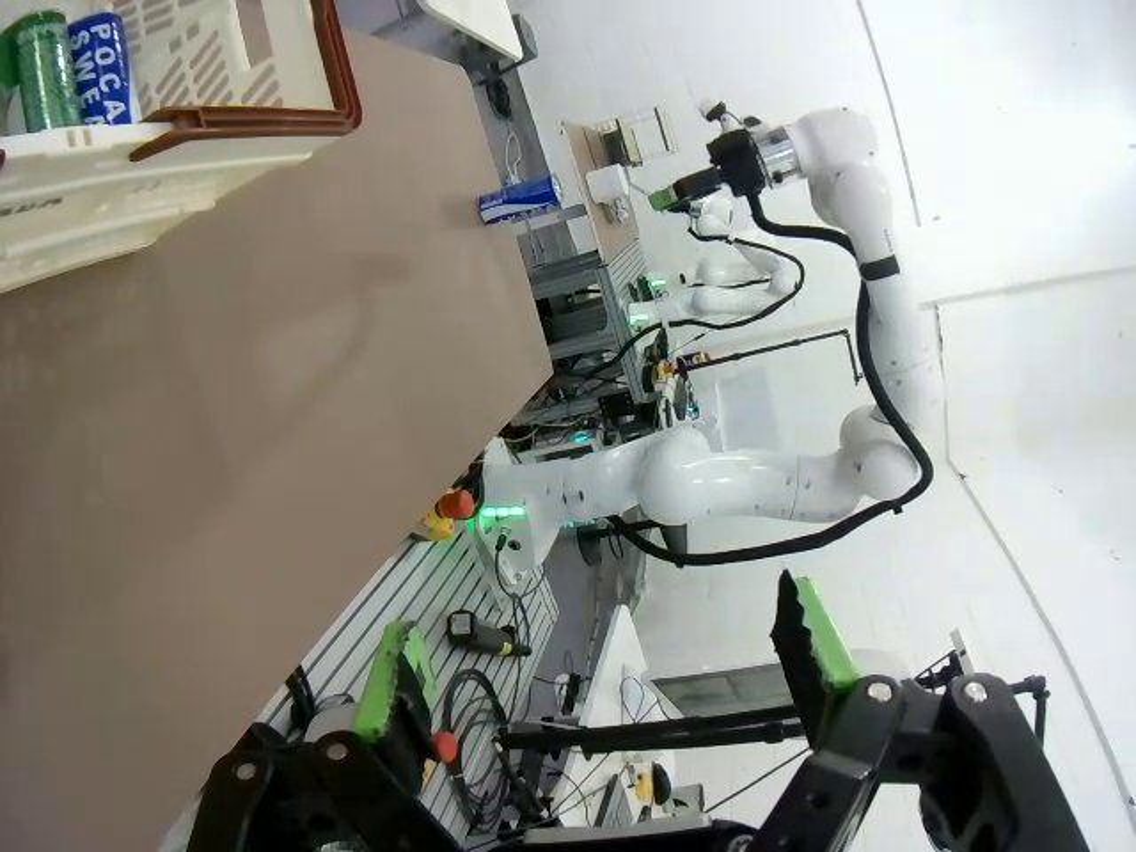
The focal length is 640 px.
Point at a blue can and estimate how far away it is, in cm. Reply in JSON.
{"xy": [526, 199], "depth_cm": 97.4}
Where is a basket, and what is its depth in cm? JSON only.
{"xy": [242, 84], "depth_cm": 31.7}
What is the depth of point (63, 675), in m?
0.27
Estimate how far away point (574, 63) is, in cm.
366.1
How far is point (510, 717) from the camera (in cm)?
105.1
